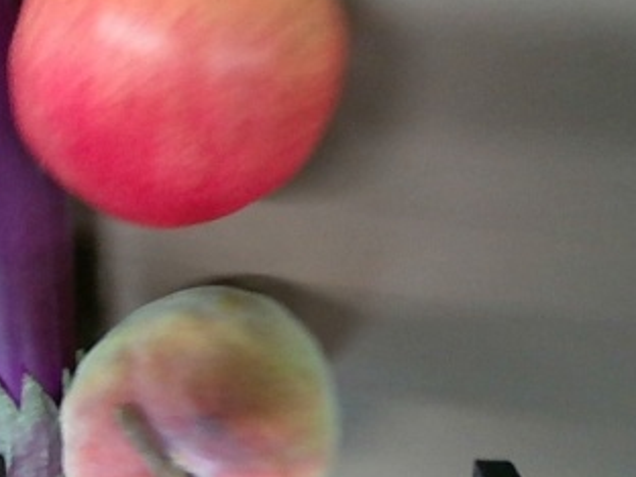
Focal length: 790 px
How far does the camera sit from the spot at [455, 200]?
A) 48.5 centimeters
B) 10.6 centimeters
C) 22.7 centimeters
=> C)
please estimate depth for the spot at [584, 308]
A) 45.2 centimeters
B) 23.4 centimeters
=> B)
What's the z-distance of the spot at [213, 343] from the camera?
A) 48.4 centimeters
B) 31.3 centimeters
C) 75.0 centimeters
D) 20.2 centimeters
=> D)
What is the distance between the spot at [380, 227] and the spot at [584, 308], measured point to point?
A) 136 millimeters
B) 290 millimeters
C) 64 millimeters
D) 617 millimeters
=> C)
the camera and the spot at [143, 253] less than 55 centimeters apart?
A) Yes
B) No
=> A)
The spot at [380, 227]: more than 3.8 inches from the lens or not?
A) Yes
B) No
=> A)
